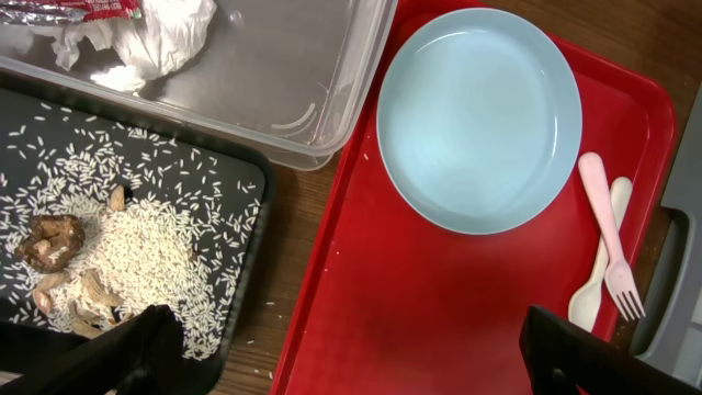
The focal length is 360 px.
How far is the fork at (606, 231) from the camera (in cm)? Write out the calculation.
Actual span ~ 16.4 cm
Endpoints: (585, 153), (631, 319)
Span in pixels = sqrt((631 - 585)**2 + (319 - 153)**2) = 172 px
Distance = focal length * actual span / span in pixels = 360 * 16.4 / 172 = 34.3 cm
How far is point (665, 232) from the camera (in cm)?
35.9
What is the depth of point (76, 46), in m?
0.240
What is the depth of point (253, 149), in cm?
26.3
